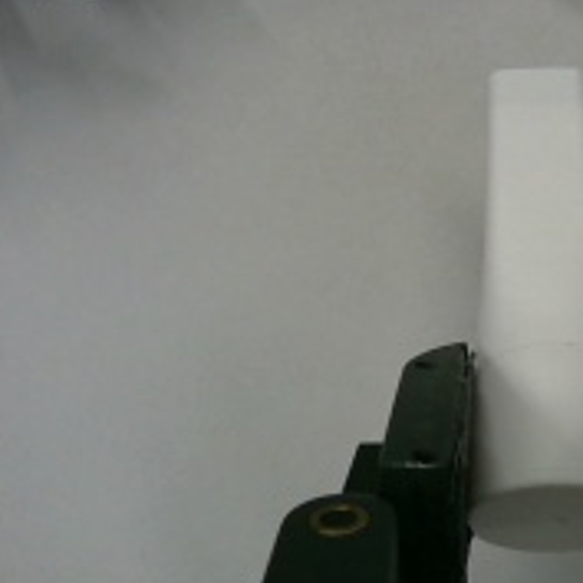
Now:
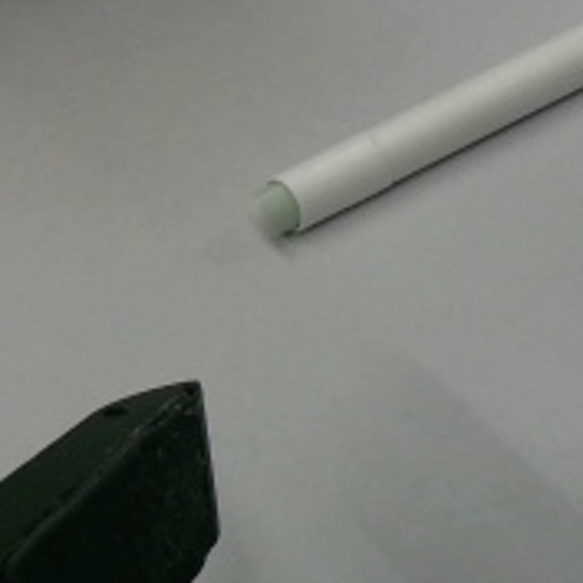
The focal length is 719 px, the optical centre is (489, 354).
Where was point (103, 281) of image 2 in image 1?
[379, 337]
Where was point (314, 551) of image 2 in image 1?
out of view
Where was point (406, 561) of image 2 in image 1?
out of view
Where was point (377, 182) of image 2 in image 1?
out of view
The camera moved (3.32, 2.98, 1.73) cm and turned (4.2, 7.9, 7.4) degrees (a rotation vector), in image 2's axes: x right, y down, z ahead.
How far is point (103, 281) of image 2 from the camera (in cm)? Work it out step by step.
In image 1: (379, 337)
Lens distortion: small
Without the rotation = (379, 337) rotated by (-4.2, -7.9, -7.4) degrees = (277, 411)
Shift in x = 277 - 103 = 174 px
Pixels from centre = 277 - 489 = -212 px
Depth = (focal length * move right - pixels from centre * move ahead) / shift = (719 * 3.32 - (-212) * 1.73) / 174 = (2387.08 - (-366.76)) / 174 = 2753.84 / 174 = 15.8 cm
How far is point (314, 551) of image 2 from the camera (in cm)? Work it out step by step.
In image 1: out of view, so can't triangulate
Estimated depth ≈ 12.1 cm
